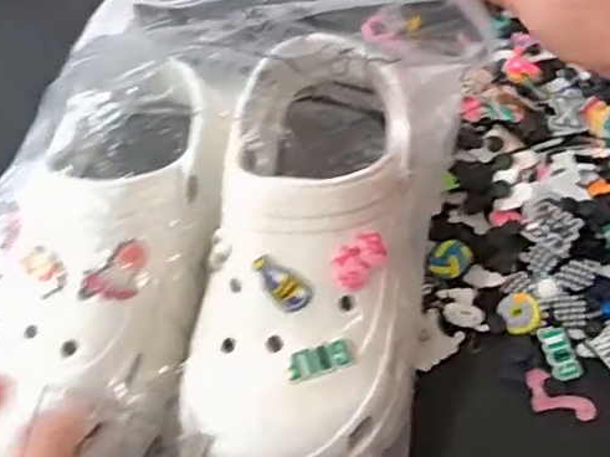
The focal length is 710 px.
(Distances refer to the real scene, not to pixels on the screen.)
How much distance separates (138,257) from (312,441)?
12.0cm

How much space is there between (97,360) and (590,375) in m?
0.26

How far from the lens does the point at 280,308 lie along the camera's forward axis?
12.43 inches

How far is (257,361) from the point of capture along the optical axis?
312 mm

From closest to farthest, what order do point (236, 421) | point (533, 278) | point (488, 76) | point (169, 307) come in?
1. point (236, 421)
2. point (169, 307)
3. point (533, 278)
4. point (488, 76)

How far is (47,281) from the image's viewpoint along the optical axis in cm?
32.7

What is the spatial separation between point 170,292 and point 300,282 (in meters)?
0.09

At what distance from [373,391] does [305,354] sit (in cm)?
3.6

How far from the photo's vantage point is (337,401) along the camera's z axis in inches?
12.28

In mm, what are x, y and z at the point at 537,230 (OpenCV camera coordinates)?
(138, 1, 418)

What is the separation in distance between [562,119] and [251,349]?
0.27 meters

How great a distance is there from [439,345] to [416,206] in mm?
80

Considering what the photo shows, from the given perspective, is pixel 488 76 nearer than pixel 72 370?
No

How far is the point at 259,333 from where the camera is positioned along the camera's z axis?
316 millimetres

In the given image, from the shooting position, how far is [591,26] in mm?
287

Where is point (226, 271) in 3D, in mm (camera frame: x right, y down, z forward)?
(-36, 20, 323)

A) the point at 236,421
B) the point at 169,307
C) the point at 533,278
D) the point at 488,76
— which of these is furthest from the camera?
the point at 488,76

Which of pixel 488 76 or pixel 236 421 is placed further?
pixel 488 76

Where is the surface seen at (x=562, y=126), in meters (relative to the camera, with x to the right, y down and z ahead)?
(0.165, -0.066, 0.452)

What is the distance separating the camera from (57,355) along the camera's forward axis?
0.32 metres

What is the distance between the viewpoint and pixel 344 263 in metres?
0.32

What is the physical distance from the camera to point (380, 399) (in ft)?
1.05

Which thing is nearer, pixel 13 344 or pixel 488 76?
pixel 13 344
